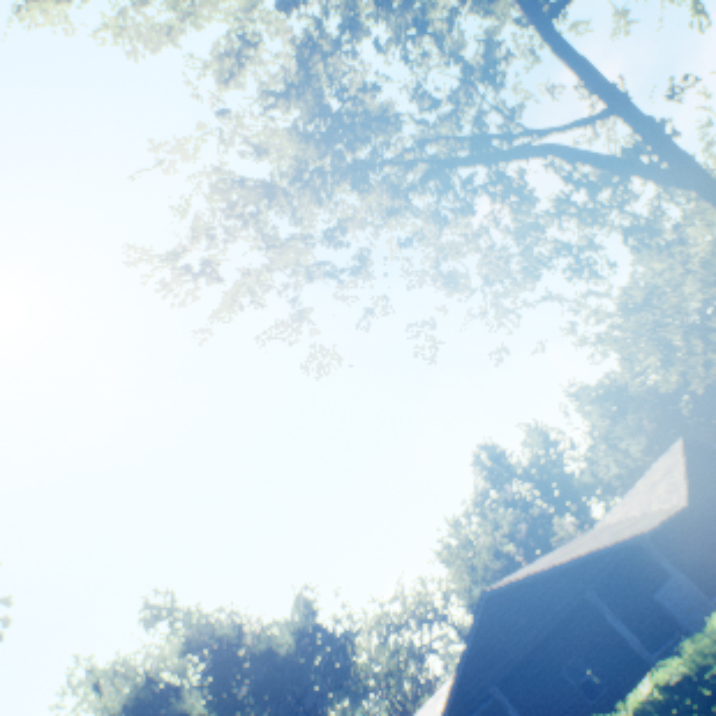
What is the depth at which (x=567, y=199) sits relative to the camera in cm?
1934

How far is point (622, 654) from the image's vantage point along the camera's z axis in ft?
89.8

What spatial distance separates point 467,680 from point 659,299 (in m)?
45.0

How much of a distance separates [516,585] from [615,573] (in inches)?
174

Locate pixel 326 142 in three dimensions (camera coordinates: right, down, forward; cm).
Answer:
(-67, -488, 1635)

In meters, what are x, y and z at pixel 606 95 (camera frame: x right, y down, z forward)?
(5.49, -5.82, 15.92)

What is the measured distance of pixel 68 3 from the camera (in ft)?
50.3

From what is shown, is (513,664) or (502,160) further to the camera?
(513,664)

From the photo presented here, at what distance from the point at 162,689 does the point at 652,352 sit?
5760cm

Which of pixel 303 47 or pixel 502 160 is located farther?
pixel 502 160

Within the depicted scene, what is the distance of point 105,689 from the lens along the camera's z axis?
2958 inches

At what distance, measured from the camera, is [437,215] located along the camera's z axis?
23055mm

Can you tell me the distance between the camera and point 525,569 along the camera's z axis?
84.7 ft

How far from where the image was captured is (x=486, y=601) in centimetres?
2468

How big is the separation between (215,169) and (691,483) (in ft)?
70.7

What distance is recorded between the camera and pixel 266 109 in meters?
16.1

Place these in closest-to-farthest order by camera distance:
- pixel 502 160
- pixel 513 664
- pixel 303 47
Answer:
pixel 303 47, pixel 502 160, pixel 513 664

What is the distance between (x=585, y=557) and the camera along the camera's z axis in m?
22.5

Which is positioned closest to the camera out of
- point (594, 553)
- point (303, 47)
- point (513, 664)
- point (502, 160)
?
point (303, 47)

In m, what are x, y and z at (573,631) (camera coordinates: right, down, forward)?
(8.30, 10.35, 28.47)

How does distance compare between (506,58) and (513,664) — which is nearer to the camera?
(506,58)

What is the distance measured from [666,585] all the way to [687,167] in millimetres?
16742

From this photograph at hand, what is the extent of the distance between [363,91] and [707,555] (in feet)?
65.5
